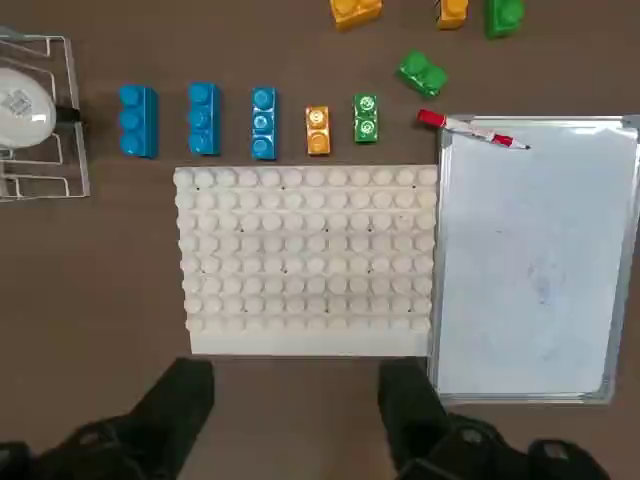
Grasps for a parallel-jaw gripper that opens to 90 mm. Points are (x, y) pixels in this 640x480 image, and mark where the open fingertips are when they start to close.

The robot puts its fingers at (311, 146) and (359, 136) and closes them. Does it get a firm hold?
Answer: No

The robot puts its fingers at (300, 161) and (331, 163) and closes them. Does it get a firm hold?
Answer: No

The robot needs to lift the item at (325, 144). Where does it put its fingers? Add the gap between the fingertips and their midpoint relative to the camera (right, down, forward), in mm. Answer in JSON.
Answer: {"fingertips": [[301, 132], [336, 130]], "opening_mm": 50, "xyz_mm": [-6, -159, 547]}

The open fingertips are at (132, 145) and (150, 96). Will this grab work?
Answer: No

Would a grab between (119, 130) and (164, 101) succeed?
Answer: Yes

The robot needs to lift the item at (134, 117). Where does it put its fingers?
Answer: [[117, 109], [164, 133]]

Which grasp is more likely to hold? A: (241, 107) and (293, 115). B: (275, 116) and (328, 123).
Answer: A

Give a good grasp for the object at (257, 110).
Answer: [[249, 125], [285, 126]]

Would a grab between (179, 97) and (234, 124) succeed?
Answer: Yes

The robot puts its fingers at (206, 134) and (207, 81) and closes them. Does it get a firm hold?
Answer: No

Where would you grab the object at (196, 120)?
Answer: [[186, 111], [225, 145]]

